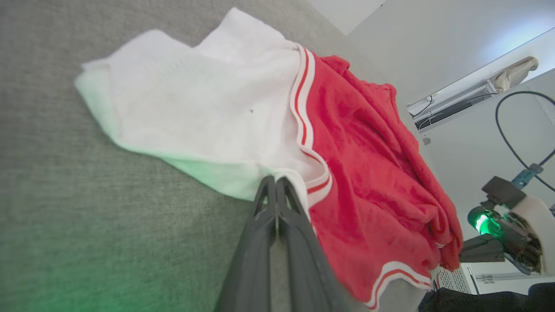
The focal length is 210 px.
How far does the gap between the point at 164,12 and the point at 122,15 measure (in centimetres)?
2.7

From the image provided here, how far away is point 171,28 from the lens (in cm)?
13.3

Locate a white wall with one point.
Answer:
(433, 52)

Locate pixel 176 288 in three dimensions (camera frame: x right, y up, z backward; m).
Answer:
(-0.042, -0.058, -0.088)

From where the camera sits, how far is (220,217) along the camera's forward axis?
10.8cm

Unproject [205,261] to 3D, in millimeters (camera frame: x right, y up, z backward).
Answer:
(-33, -51, -98)

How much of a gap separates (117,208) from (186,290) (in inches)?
1.78

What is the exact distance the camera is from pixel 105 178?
0.274ft

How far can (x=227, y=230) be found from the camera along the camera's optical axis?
4.28 inches

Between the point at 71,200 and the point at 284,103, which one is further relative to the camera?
the point at 284,103

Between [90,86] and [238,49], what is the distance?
0.100m

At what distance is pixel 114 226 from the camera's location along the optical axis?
0.265ft

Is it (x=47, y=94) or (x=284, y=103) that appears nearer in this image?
(x=47, y=94)

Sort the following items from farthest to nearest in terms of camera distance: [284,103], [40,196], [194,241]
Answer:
[284,103] > [194,241] > [40,196]

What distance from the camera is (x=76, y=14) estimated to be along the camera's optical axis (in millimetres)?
99

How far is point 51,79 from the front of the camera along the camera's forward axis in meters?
0.083

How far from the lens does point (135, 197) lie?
8.8 centimetres

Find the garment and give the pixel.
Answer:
[368, 173]

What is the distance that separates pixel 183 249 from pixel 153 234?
0.015m
